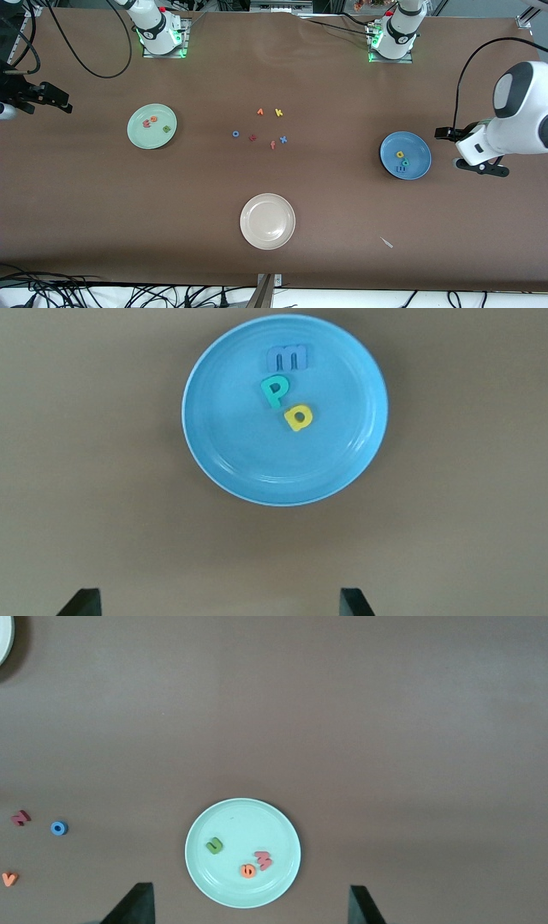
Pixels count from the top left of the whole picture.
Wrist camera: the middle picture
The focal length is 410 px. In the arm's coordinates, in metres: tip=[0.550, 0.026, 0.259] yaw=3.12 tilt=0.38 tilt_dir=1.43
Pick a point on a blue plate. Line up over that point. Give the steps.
Blue plate: pixel (224, 461)
Spot straight below the gripper: (247, 388)
Error right in the image ≈ -0.025 m
Error up in the image ≈ -0.076 m
Image right, in the arm's axes = (cos(yaw), sin(yaw)) = (cos(3.12), sin(3.12)) = (-1.000, 0.022)
Image up, in the arm's axes = (-sin(yaw), cos(yaw)) = (-0.022, -1.000)
Move = error right * image right + error up * image up = -0.025 * (-1.000, 0.022) + (-0.076) * (-0.022, -1.000) = (0.027, 0.075) m
Target = tip + move = (0.550, 0.026) + (0.027, 0.075) = (0.577, 0.101) m
Distance to move = sqrt(0.027^2 + 0.075^2) = 0.080 m
Lined up before moving (within 0.02 m)? 0.080 >= 0.02, so no
